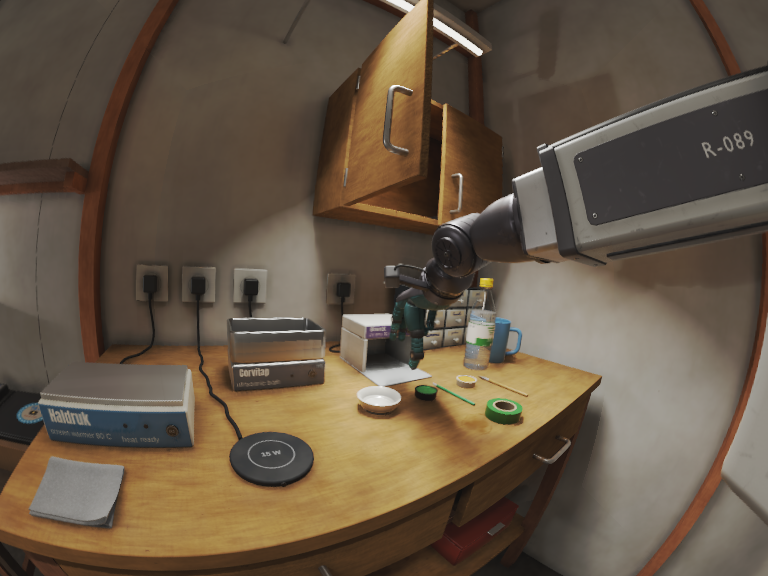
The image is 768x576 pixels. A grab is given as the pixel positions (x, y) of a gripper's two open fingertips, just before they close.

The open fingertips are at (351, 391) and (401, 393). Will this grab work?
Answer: No

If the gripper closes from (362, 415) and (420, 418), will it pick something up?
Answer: No

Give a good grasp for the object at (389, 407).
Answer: [[351, 403], [405, 408]]

